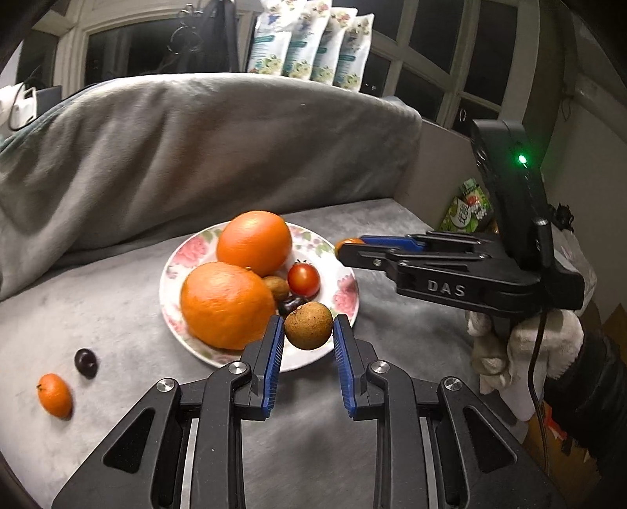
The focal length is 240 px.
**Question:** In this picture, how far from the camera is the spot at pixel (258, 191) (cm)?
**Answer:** 30.6 cm

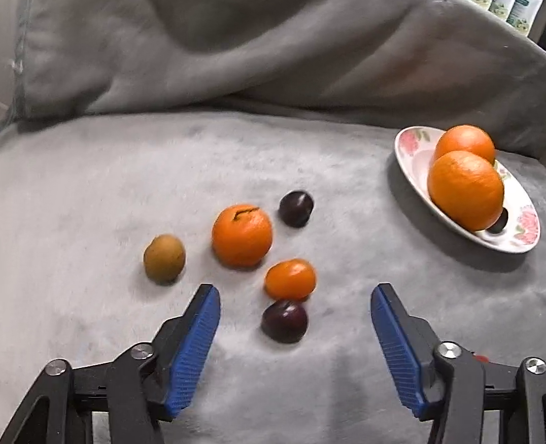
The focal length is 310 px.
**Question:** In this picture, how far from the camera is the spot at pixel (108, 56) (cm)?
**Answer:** 23.5 cm

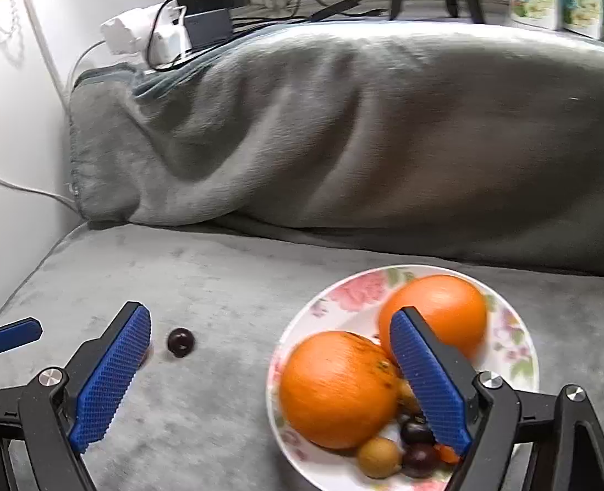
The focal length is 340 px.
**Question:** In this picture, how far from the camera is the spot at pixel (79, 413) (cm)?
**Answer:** 6.0 cm

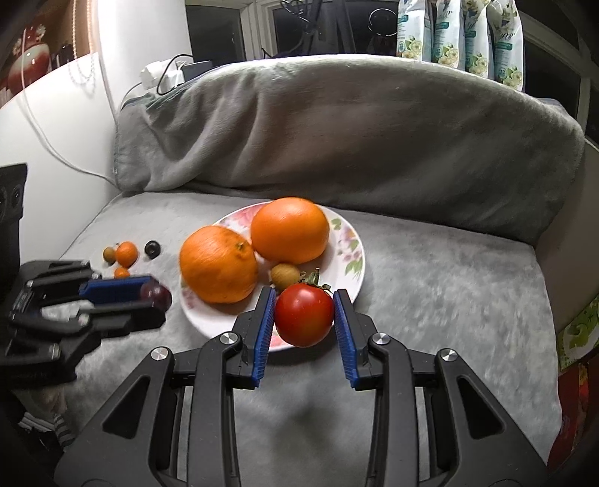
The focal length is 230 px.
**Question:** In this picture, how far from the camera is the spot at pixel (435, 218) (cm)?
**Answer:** 25.9 cm

